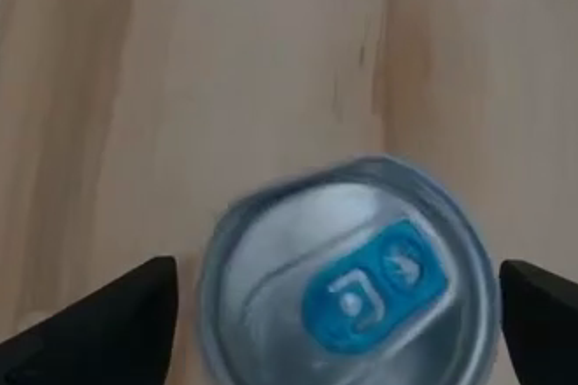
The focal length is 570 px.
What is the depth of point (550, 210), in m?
0.244
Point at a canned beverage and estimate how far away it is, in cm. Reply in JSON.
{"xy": [351, 326], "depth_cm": 9.6}
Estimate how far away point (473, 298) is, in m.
0.100
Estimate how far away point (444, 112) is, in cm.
24.8
